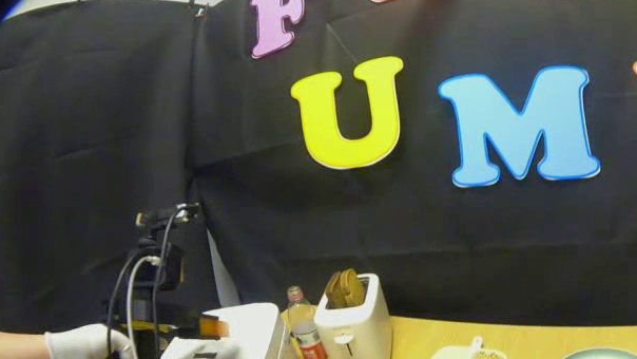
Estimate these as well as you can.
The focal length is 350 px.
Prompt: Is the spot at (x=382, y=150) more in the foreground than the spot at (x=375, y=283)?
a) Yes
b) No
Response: b

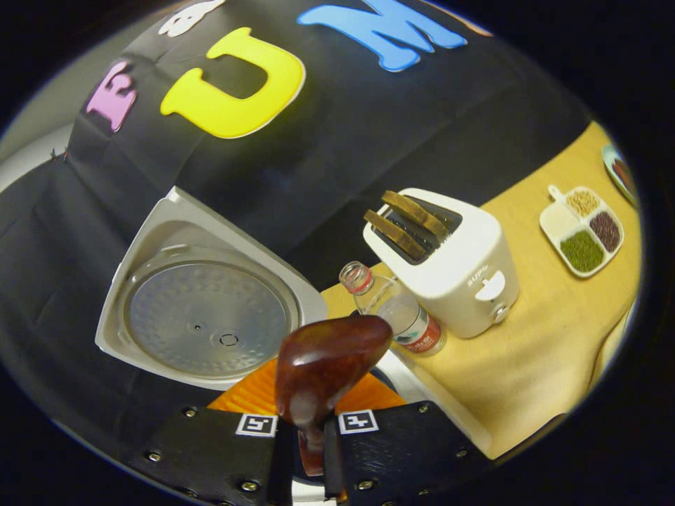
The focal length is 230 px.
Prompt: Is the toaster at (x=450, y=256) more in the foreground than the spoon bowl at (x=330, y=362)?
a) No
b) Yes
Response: a

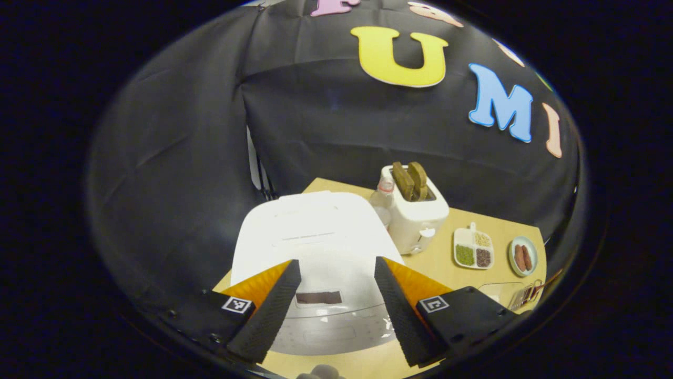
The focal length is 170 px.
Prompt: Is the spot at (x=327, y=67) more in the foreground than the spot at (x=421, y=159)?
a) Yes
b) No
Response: a

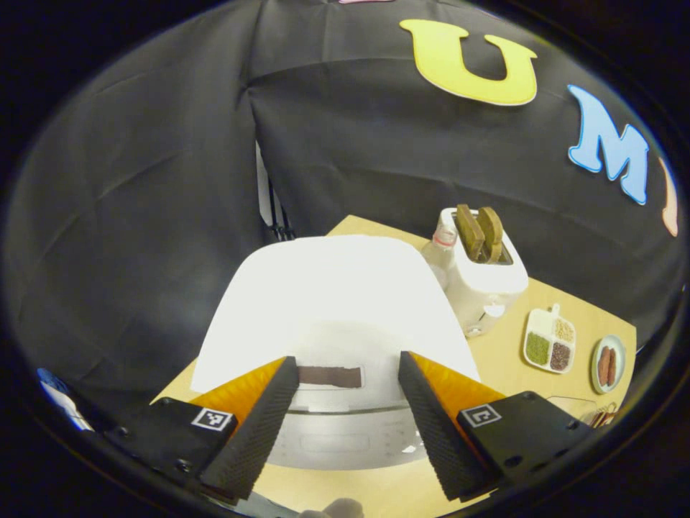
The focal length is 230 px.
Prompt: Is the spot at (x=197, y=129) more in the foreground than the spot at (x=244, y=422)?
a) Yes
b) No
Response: b

